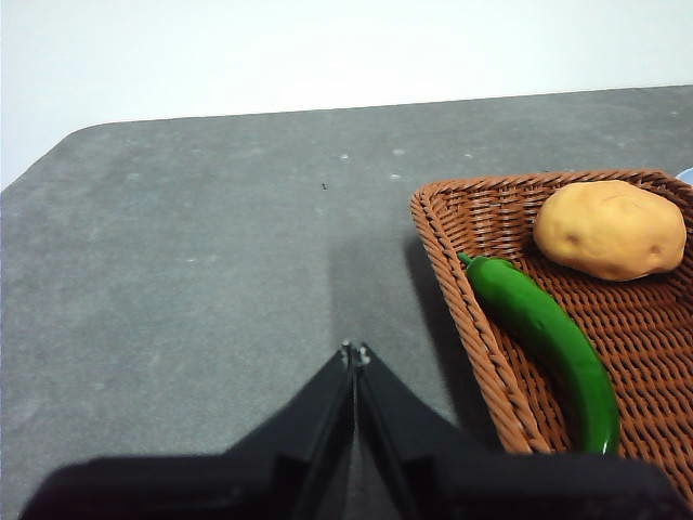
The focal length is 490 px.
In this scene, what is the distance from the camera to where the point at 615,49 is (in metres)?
0.732

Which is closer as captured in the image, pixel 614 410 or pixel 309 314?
pixel 614 410

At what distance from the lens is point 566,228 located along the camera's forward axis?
307 mm

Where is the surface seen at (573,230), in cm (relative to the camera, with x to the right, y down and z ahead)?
(13.5, -1.9, 30.5)

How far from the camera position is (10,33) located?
632mm

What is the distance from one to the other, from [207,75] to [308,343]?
0.522 metres

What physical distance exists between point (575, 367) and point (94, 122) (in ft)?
2.339

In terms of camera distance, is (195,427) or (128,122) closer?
(195,427)

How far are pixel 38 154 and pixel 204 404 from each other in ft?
2.075

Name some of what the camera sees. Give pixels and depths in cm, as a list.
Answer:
- wicker basket [487,359]: 21.3 cm

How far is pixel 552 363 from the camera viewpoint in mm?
248

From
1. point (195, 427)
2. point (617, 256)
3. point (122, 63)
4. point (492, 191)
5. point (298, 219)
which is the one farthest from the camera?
point (122, 63)

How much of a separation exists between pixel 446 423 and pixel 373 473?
0.022 metres

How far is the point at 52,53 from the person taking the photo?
2.139ft

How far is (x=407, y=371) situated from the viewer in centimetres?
28.4

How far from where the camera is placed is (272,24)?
0.663 metres

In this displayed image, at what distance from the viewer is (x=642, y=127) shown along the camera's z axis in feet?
2.025

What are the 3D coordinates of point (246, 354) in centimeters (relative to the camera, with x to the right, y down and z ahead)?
(-6.6, 5.7, 29.9)
